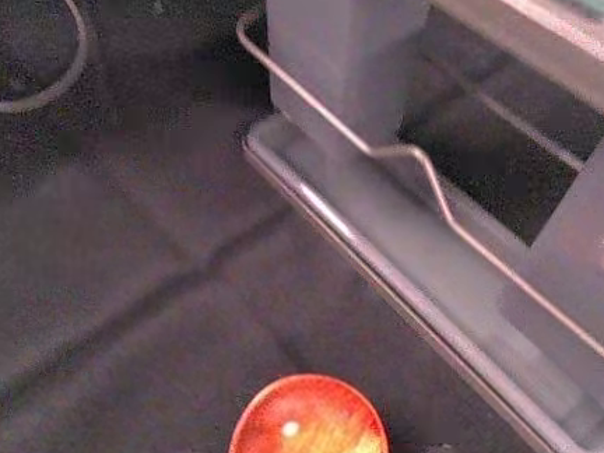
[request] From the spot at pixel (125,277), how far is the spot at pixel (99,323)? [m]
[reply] 0.027
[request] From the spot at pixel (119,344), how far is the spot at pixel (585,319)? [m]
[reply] 0.196
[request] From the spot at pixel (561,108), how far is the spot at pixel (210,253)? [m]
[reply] 0.244
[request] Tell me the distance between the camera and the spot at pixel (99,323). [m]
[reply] 0.258
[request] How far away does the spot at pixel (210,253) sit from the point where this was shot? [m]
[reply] 0.283
